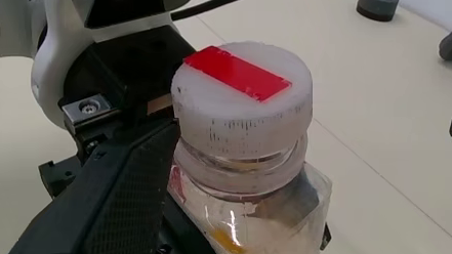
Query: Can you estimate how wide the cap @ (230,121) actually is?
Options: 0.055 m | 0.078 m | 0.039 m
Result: 0.039 m
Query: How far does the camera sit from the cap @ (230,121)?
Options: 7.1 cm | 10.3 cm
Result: 10.3 cm
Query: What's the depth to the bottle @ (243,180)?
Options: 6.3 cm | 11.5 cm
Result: 11.5 cm
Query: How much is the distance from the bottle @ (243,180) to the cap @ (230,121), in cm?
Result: 2.2 cm
